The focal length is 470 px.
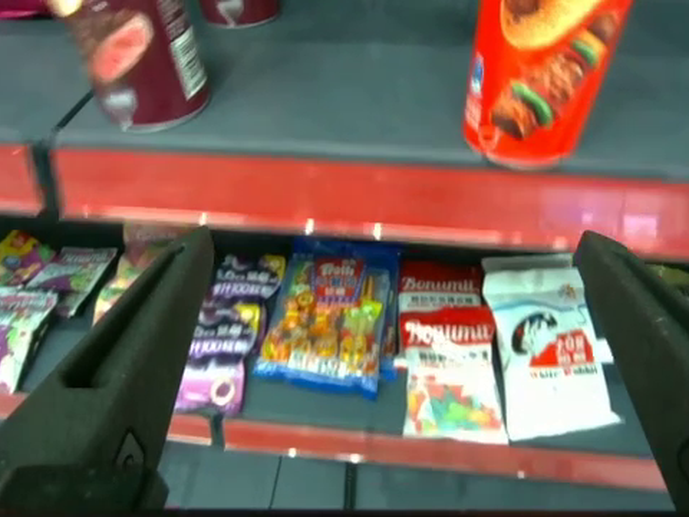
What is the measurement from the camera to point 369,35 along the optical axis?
0.370 m

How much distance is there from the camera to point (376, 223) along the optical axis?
26.6cm

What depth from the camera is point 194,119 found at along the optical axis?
0.294 metres

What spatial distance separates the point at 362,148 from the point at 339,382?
1.245 ft

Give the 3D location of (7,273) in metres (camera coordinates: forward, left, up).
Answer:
(0.735, 0.508, -0.023)

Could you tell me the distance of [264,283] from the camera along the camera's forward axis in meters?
0.690

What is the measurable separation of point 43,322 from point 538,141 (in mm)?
705

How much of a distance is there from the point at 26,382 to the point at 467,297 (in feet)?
2.032

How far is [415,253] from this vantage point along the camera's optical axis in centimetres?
72.6

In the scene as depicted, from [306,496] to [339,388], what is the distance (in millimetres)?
389

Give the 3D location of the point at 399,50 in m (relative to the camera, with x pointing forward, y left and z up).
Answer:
(0.349, -0.041, 0.152)

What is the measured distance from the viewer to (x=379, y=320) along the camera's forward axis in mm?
623

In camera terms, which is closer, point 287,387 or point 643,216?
point 643,216

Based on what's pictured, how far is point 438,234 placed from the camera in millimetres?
264

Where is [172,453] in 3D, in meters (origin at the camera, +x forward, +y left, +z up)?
(0.905, 0.324, -0.369)

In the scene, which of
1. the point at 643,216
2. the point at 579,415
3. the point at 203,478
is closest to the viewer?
the point at 643,216

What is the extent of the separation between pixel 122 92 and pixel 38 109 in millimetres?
80

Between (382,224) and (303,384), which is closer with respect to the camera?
(382,224)

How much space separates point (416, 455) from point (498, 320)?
0.196 meters

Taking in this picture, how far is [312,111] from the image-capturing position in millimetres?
295

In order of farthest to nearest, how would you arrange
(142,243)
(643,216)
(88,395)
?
(142,243) > (643,216) > (88,395)

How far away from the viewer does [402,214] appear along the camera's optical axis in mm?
262

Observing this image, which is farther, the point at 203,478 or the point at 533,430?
the point at 203,478
